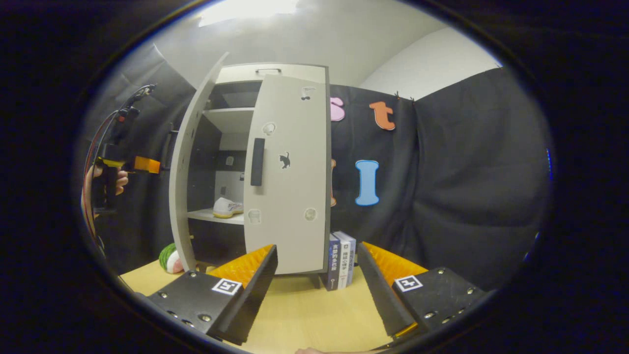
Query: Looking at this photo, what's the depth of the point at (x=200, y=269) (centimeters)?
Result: Depth: 39.4 cm.
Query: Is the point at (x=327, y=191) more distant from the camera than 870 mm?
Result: Nope.
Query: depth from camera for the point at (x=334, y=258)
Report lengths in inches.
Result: The depth is 19.9 in.
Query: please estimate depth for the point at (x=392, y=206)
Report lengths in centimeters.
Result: Approximately 93.9 cm.
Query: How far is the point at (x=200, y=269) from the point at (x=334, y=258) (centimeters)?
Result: Estimated: 53.6 cm.
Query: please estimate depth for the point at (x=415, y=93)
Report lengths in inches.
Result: Depth: 39.9 in.
